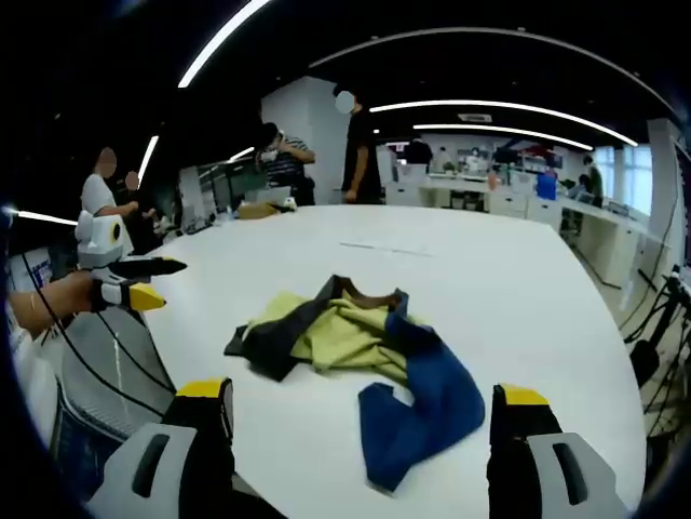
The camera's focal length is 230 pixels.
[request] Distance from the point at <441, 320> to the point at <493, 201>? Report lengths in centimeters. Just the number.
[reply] 214.2
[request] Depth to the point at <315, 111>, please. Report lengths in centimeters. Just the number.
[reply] 261.1
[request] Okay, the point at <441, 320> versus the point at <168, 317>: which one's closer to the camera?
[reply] point at <441, 320>
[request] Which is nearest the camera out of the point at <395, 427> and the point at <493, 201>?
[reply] point at <395, 427>
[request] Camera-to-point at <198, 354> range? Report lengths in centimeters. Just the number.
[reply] 30.1
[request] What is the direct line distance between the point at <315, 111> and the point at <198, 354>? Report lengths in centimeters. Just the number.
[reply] 338.0
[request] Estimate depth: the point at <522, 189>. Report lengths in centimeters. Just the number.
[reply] 176.2
